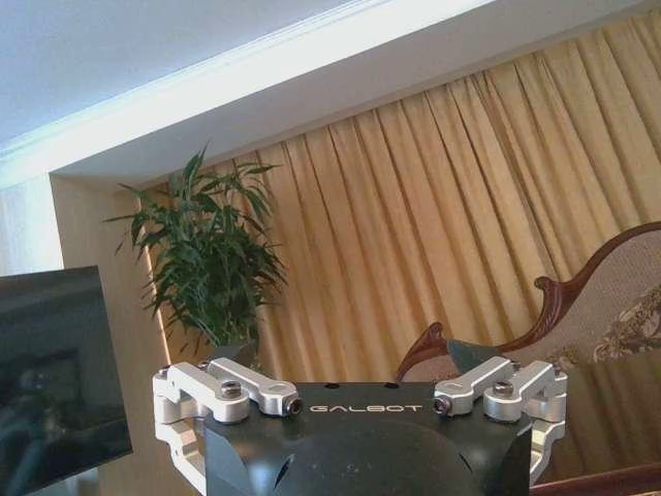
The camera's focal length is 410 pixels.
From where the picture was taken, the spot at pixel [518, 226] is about 2.49 m away.
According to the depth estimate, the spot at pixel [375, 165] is 2.77 m from the camera.
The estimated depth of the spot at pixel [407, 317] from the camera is 2.61 m.
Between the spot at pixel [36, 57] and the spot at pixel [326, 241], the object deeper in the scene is the spot at pixel [326, 241].
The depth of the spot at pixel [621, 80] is 2.55 m.
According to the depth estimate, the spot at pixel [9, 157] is 2.34 m from the camera.
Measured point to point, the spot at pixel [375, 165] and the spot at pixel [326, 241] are 0.61 m apart.
